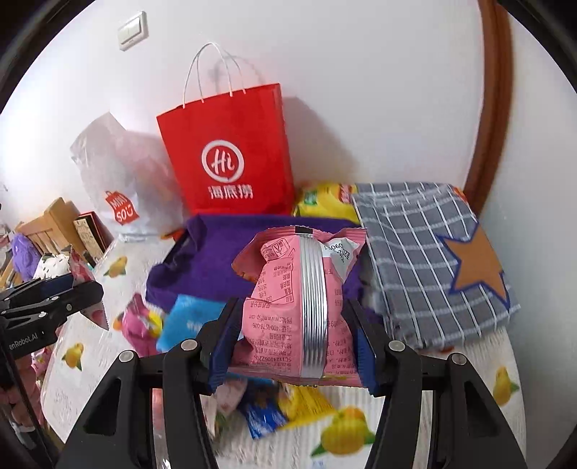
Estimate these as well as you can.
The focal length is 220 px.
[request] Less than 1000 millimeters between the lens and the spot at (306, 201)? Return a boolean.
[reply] True
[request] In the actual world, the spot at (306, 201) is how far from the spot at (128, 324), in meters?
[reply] 0.382 meters.
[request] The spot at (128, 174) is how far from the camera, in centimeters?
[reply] 34.1 centimeters.
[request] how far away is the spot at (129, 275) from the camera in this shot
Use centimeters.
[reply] 38.5 centimeters.
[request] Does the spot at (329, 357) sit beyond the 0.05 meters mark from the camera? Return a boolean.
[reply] True
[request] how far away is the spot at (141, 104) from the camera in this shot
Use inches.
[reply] 14.2 inches.
